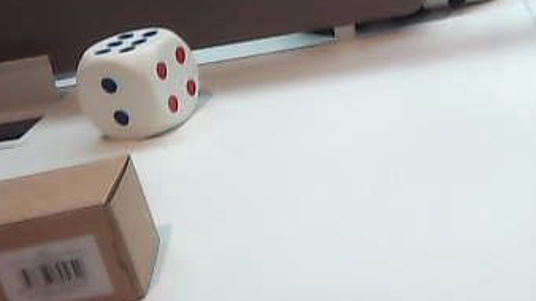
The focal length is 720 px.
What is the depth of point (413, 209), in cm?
45.7
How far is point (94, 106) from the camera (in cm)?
65.1
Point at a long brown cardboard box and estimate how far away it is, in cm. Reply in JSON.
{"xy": [62, 241], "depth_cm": 40.8}
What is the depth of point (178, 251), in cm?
46.5
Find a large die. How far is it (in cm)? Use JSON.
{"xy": [137, 86], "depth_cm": 62.7}
